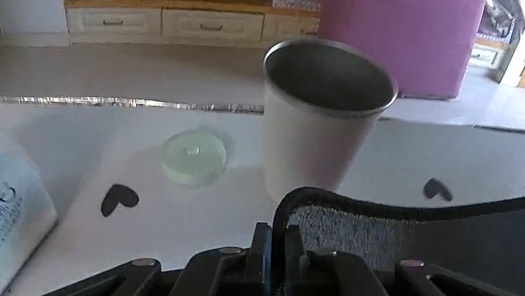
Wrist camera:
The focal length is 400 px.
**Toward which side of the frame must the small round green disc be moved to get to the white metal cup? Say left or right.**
right

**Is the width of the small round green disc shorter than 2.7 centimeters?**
no

